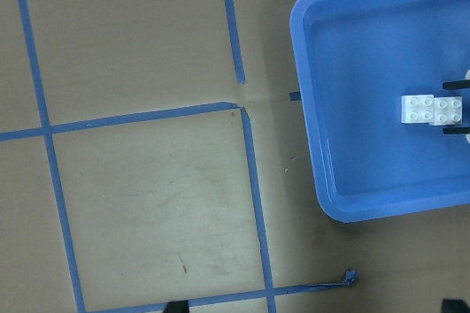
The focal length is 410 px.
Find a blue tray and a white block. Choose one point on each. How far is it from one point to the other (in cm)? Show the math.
Blue tray: pixel (376, 41), depth: about 48.4 cm
White block: pixel (418, 110), depth: about 47.4 cm
Gap across the image: about 9.5 cm
Depth gap = 48.4 - 47.4 = 1.0 cm
Distance = sqrt(gap across the image^2 + depth gap^2) = sqrt(9.5^2 + 1.0^2) = 9.6 cm
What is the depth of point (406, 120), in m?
0.477
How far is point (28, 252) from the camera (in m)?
0.512
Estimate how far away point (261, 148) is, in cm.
49.9
